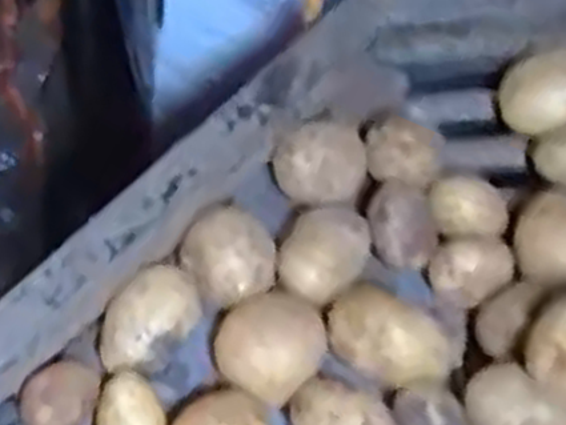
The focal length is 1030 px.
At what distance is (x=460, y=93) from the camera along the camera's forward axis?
2.045ft

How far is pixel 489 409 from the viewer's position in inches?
18.94

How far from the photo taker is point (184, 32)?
0.687 metres

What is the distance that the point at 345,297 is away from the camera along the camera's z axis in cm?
51.2

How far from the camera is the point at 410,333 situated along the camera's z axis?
1.615 ft

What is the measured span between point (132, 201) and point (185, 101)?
22.8 cm

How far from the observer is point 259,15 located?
66.3 centimetres

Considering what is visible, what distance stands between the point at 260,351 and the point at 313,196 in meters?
0.089

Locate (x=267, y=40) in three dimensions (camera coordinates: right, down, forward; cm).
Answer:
(-1.2, -11.0, 67.5)

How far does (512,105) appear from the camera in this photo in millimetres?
601

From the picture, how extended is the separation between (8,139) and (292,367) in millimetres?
557

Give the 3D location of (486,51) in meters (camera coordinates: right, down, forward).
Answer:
(0.107, -0.088, 0.600)

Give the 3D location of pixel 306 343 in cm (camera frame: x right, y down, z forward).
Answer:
(1.0, 6.2, 50.2)

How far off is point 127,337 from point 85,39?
2.253 feet

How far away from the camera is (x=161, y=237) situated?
503 millimetres

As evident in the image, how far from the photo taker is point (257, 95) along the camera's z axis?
535 mm
